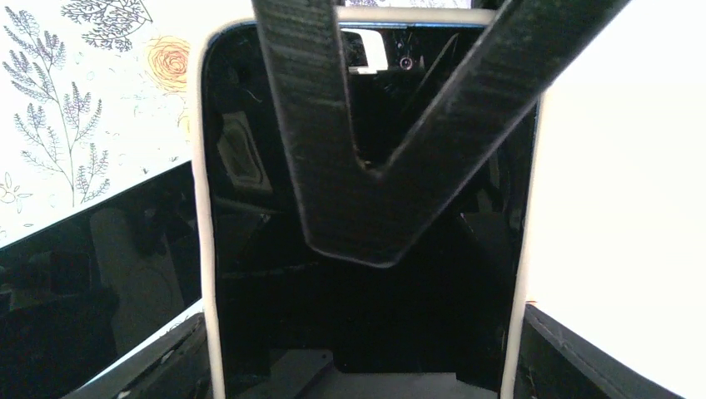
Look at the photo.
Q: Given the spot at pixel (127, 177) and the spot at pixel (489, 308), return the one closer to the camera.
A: The spot at pixel (489, 308).
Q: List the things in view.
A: A dark-screened phone with a pale rim, black gripper parts, a glossy black surface, and a white surface with plant and flower drawings.
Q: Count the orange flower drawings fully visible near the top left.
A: one
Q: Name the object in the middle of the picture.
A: a phone with a pale edge
